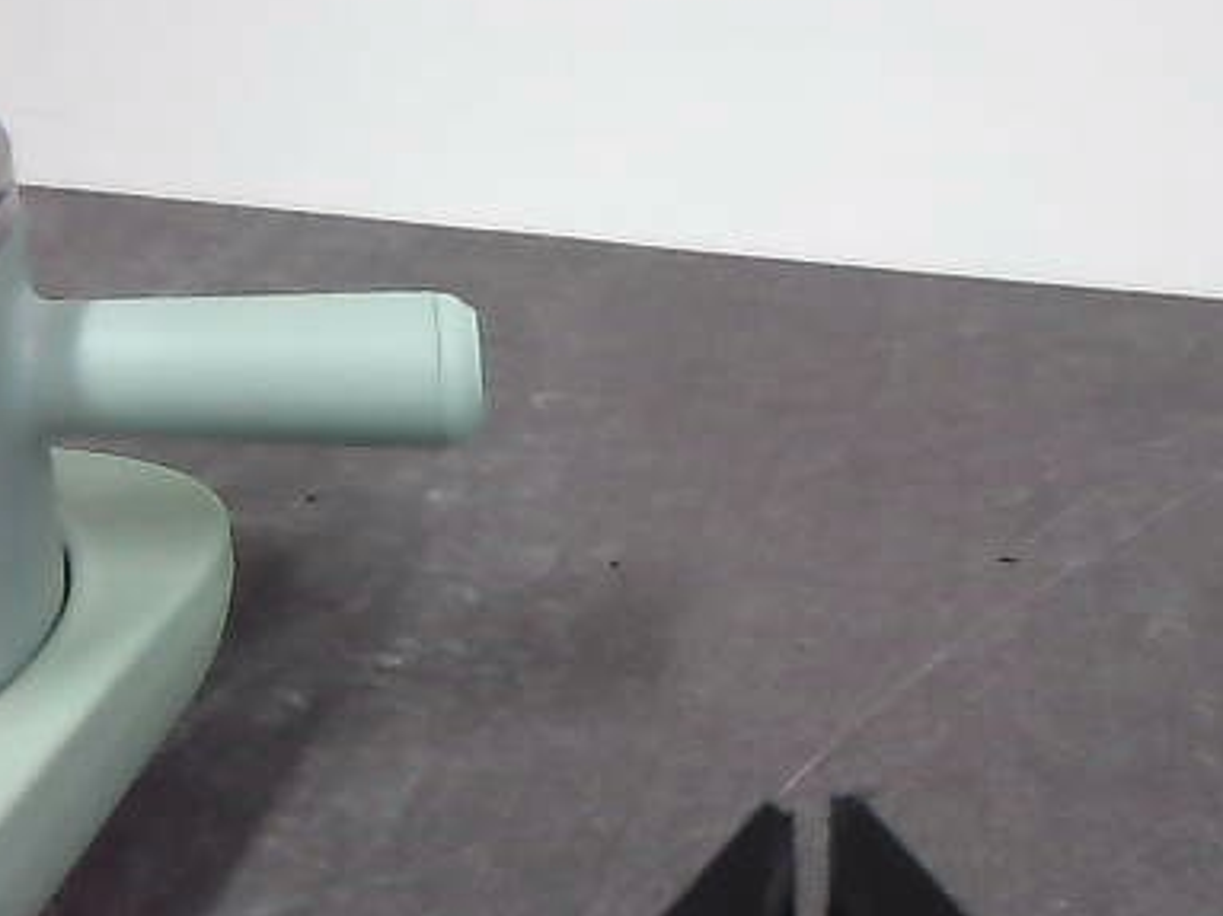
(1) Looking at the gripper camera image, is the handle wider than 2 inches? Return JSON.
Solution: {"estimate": false}
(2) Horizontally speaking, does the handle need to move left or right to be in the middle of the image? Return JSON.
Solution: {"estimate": "right"}
